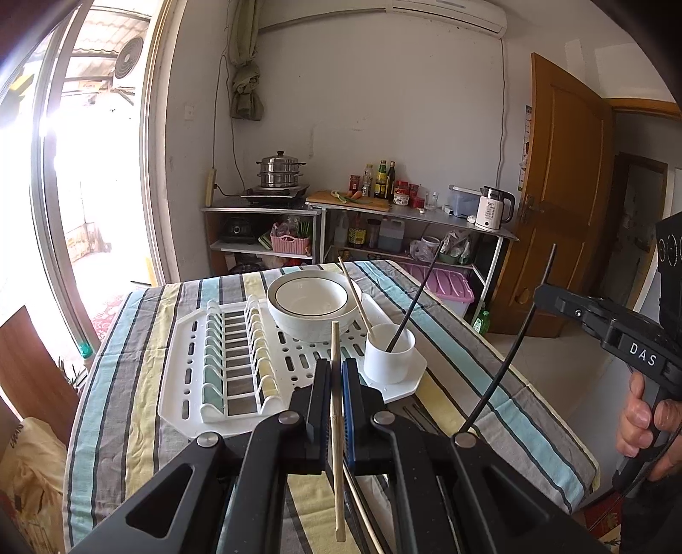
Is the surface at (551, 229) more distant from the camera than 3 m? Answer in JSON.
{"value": false}
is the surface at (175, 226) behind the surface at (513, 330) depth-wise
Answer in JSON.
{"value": false}
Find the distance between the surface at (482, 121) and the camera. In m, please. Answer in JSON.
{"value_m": 1.25}
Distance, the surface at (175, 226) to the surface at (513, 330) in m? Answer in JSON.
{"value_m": 2.29}
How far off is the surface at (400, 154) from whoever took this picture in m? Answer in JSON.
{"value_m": 1.50}
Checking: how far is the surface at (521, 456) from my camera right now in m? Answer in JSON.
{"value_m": 0.25}
